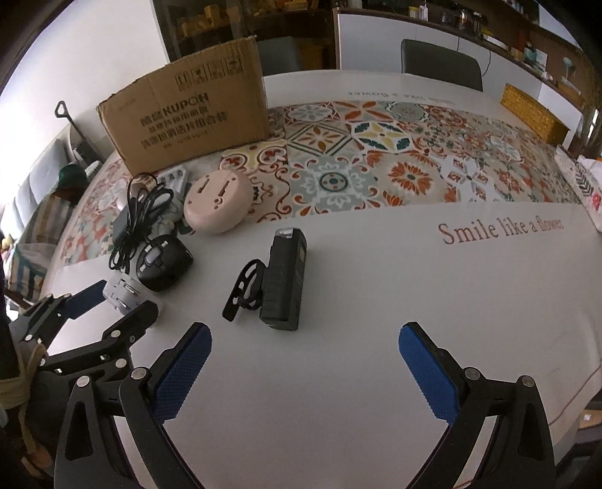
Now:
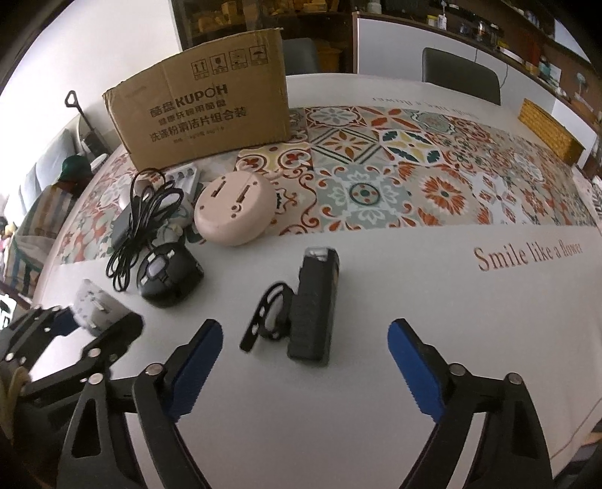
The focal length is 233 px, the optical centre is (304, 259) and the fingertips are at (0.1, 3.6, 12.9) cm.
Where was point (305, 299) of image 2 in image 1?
[274, 270]
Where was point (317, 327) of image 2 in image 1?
[284, 293]
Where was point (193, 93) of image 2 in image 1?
[179, 102]
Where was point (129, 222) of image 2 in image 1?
[128, 220]
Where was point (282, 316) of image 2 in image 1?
[256, 286]
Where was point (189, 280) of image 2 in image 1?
[181, 264]
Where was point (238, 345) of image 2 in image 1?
[221, 314]
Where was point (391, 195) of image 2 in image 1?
[358, 181]
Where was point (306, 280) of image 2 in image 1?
[275, 255]
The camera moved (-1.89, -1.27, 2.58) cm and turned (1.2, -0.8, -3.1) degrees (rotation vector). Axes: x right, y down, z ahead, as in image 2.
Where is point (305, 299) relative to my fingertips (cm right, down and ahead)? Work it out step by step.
Same point in image 1: (274, 270)
Lens distortion: small
Without the rotation = (274, 270) rotated by (-1.2, 0.8, 3.1) degrees = (277, 273)
Parallax in x = 277 − 305 = -28 px
Pixels from centre = 277 − 304 = -27 px
Depth = (focal length × move right − pixels from centre × move ahead) / parallax = (233 × (-1.89) − (-27) × 2.58) / (-28) = (-440.37 − (-69.66)) / (-28) = -370.71 / (-28) = 13.2 cm
Right of the camera = (x − centre x) × depth / focal length = (305 − 304) × 13.2 / 233 = 0.1 cm
Down from the camera = (y − centre y) × depth / focal length = (299 − 259) × 13.2 / 233 = 2.3 cm
From the fingertips = (right, down, depth) − fingertips = (0.1, 2.3, 13.2) − (0.1, 3.6, 12.9) = (0.0, -1.3, 0.3) cm
Is that point where the fingertips would close? maybe
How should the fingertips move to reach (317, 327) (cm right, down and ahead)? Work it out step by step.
Same point in image 1: (284, 293)
Lens distortion: small
Without the rotation = (284, 293) rotated by (-1.2, 0.8, 3.1) degrees = (285, 297)
Parallax in x = 285 − 317 = -32 px
Pixels from centre = 285 − 304 = -19 px
Depth = (focal length × move right − pixels from centre × move ahead) / parallax = (233 × (-1.89) − (-19) × 2.58) / (-32) = (-440.37 − (-49.02)) / (-32) = -391.35 / (-32) = 12.2 cm
Right of the camera = (x − centre x) × depth / focal length = (317 − 304) × 12.2 / 233 = 0.7 cm
Down from the camera = (y − centre y) × depth / focal length = (327 − 259) × 12.2 / 233 = 3.6 cm
From the fingertips = (right, down, depth) − fingertips = (0.7, 3.6, 12.2) − (0.1, 3.6, 12.9) = (0.6, 0.0, -0.7) cm
Is that point where the fingertips would close? yes
